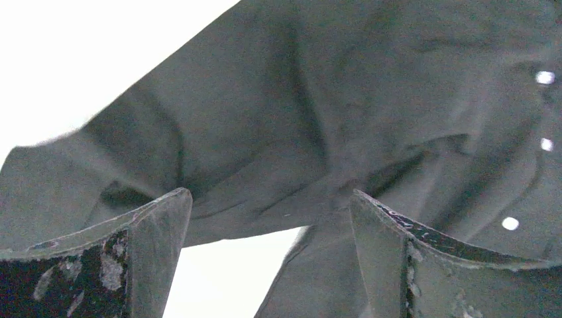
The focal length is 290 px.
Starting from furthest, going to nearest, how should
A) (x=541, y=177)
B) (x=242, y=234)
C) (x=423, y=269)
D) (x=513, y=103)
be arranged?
(x=541, y=177) → (x=513, y=103) → (x=242, y=234) → (x=423, y=269)

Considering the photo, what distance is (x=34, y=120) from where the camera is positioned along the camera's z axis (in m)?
0.199

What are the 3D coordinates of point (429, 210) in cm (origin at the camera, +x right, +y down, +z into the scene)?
(15.2, 5.0, 28.8)

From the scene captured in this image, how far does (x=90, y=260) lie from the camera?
71 millimetres

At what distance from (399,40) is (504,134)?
16.0 centimetres

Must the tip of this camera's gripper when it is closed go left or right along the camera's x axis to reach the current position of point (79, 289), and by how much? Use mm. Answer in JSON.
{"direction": "left", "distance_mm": 42}

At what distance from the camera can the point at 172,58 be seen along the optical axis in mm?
208

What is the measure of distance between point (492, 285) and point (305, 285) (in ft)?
0.808

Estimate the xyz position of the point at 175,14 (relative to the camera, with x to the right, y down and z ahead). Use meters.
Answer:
(-0.075, -0.105, 0.204)

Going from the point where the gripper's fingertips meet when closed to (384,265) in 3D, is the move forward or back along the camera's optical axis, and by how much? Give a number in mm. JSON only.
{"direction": "back", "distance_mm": 50}

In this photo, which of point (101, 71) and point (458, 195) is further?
point (458, 195)

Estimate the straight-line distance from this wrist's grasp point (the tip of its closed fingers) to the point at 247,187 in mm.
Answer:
96

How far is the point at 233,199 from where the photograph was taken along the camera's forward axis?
9.56 inches

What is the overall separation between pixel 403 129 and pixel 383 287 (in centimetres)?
18.8

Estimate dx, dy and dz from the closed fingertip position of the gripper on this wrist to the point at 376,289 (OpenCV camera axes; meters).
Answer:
(0.042, 0.031, -0.042)

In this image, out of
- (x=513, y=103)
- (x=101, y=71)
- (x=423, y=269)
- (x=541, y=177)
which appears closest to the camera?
(x=423, y=269)

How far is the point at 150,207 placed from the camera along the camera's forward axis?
111 millimetres

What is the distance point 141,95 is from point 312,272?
0.213m

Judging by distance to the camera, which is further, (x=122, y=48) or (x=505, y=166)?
(x=505, y=166)

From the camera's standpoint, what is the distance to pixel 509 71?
278mm

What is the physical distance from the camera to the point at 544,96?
0.295 meters

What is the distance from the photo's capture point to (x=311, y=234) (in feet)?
0.858

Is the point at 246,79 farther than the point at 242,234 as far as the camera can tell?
No

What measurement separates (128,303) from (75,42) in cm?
19.0

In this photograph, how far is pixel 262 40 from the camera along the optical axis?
0.720 feet

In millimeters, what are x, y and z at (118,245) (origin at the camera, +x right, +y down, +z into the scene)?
(-47, 25, 83)

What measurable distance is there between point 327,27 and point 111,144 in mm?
189
